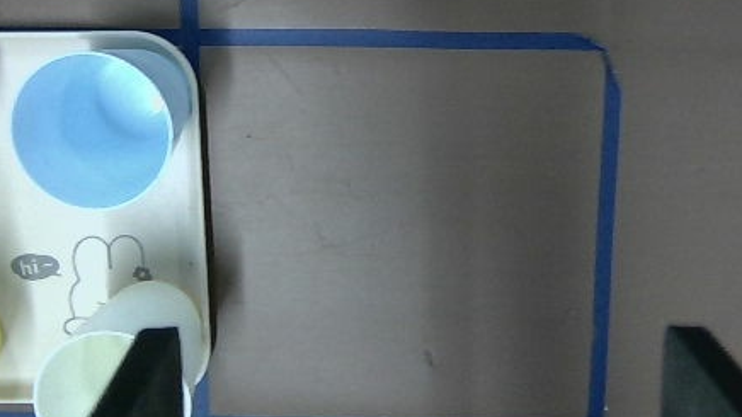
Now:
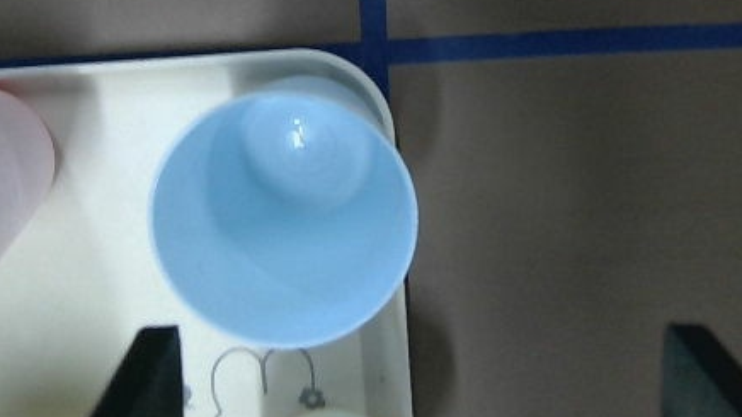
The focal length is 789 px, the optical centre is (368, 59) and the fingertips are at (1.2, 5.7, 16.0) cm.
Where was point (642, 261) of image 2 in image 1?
[379, 195]
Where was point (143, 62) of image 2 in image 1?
[30, 32]
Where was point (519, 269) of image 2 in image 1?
[288, 196]
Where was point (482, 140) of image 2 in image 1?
[263, 103]
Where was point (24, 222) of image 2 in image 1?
out of view
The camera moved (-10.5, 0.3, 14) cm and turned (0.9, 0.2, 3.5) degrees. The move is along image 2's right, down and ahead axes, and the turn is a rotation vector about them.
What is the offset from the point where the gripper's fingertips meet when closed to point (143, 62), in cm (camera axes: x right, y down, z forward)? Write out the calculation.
In image 1: (30, 32)
Lens distortion: small
With the camera's turn undone = (30, 32) rotated by (-0.9, -0.2, -3.5) degrees = (26, 65)
Shift in x = 26 - 143 = -117 px
Pixels from centre = 26 - 368 = -342 px
Depth = (focal length · move right - pixels from centre · move ahead) / shift = (789 · (-10.5) - (-342) · 14) / (-117) = (-8284.5 - (-4788)) / (-117) = -3496.5 / (-117) = 29.9 cm
Right of the camera = (x - centre x) · depth / focal length = (143 - 368) · 29.9 / 789 = -8.5 cm
Down from the camera = (y - centre y) · depth / focal length = (62 - 59) · 29.9 / 789 = 0.1 cm
From the fingertips = (right, down, depth) - fingertips = (-8.5, 0.1, 29.9) - (1.2, 5.7, 16.0) = (-9.7, -5.6, 13.9) cm
Between the fingers? no
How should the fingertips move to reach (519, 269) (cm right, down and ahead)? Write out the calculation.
In image 1: (288, 196)
Lens distortion: small
With the camera's turn undone = (288, 196) rotated by (-0.9, -0.2, -3.5) degrees = (294, 214)
Shift in x = 294 - 519 = -225 px
Pixels from centre = 294 - 368 = -74 px
Depth = (focal length · move right - pixels from centre · move ahead) / shift = (789 · (-10.5) - (-74) · 14) / (-225) = (-8284.5 - (-1036)) / (-225) = -7248.5 / (-225) = 32.2 cm
Right of the camera = (x - centre x) · depth / focal length = (519 - 368) · 32.2 / 789 = 6.2 cm
Down from the camera = (y - centre y) · depth / focal length = (269 - 59) · 32.2 / 789 = 8.6 cm
From the fingertips = (right, down, depth) - fingertips = (6.2, 8.6, 32.2) - (1.2, 5.7, 16.0) = (5.0, 2.9, 16.2) cm
Between the fingers? no
